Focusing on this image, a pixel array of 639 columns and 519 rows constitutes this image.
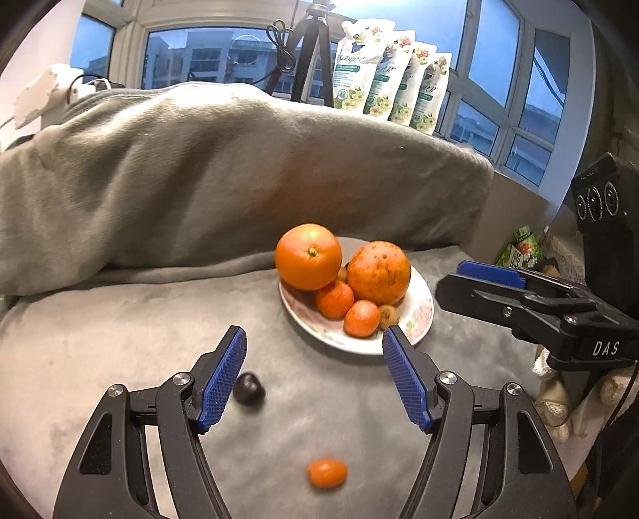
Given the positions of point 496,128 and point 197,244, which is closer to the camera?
point 197,244

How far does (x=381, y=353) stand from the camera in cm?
19.8

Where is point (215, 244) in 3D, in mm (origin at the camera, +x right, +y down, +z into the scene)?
(-115, -24, 267)

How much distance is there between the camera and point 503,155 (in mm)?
1362

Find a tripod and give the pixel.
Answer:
(307, 52)

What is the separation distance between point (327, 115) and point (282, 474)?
1.073ft

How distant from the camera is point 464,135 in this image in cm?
123.0

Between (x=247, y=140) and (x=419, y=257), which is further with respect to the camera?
(x=419, y=257)

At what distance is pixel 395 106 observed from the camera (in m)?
0.42

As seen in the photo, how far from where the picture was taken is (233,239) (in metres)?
0.27

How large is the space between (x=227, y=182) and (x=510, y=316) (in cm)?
24.7

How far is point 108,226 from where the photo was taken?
0.18m

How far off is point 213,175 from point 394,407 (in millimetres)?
280

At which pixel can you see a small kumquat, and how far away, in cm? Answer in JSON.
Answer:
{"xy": [327, 472], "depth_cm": 12.5}

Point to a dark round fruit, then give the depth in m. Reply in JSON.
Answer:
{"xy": [249, 388], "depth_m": 0.167}

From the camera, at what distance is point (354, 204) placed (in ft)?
1.00

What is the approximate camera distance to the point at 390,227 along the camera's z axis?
356 millimetres

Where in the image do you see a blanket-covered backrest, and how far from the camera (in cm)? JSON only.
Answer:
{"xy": [199, 172], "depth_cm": 21.2}

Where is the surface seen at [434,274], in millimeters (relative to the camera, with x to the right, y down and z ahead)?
(191, 14, 358)

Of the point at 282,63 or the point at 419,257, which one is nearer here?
the point at 282,63

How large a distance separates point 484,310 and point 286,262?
0.16m

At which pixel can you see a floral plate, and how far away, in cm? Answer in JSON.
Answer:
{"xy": [419, 319], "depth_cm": 24.5}
